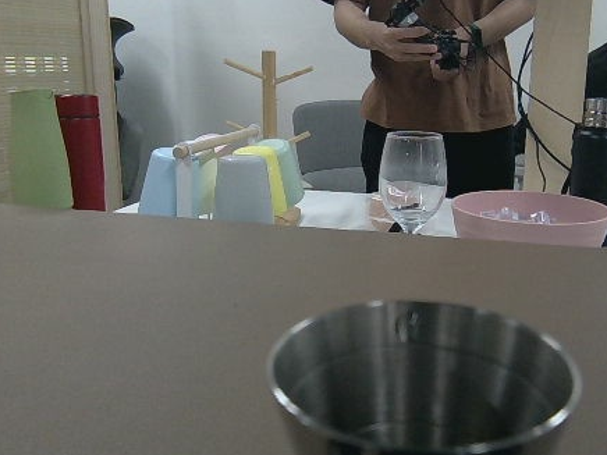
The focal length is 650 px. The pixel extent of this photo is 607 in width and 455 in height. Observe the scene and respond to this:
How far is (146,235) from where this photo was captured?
651 millimetres

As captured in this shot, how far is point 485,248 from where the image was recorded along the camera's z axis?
0.597 metres

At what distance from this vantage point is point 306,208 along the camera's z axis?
48.38 inches

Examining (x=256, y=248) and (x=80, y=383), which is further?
(x=256, y=248)

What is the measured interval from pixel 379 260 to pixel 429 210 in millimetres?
166

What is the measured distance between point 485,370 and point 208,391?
0.177 m

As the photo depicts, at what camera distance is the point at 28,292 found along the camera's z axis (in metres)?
0.500

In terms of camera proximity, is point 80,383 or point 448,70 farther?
point 448,70

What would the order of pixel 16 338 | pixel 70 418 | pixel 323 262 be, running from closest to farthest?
pixel 70 418
pixel 16 338
pixel 323 262

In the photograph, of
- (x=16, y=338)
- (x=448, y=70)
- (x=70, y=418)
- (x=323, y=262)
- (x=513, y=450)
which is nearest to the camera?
(x=513, y=450)

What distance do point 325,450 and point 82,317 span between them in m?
0.323

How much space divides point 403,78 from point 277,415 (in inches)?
51.50

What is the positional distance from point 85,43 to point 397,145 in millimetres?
1488

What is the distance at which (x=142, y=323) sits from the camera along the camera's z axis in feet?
1.446

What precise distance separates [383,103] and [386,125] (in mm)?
55

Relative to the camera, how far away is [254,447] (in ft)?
0.983

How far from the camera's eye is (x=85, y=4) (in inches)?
74.17

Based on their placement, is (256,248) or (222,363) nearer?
(222,363)

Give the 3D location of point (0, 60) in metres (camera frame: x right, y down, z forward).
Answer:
(-0.742, -0.411, 1.636)

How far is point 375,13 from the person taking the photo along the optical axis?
5.092 ft

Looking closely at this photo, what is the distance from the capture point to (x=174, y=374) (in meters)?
0.370

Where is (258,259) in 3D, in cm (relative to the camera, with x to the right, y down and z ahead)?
(-3.9, 2.8, 57.3)

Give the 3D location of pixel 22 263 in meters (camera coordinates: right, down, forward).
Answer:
(-0.236, 0.030, 0.566)
